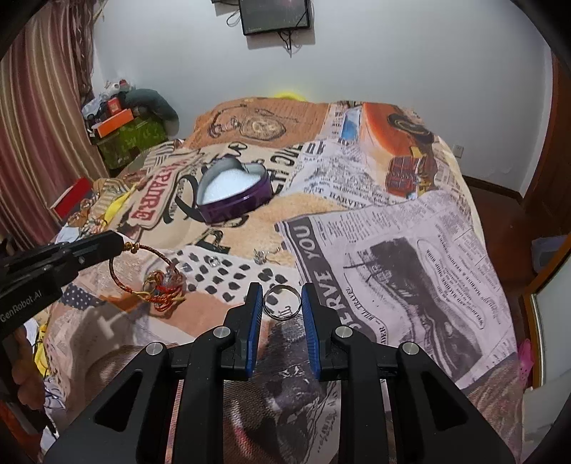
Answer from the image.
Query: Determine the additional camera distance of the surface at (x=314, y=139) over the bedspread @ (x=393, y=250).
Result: 11.4in
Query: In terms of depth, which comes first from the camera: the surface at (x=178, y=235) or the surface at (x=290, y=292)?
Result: The surface at (x=290, y=292)
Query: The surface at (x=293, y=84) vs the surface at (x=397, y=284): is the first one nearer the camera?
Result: No
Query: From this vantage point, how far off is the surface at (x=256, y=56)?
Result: 40.2in
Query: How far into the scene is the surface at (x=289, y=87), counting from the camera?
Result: 45.1in
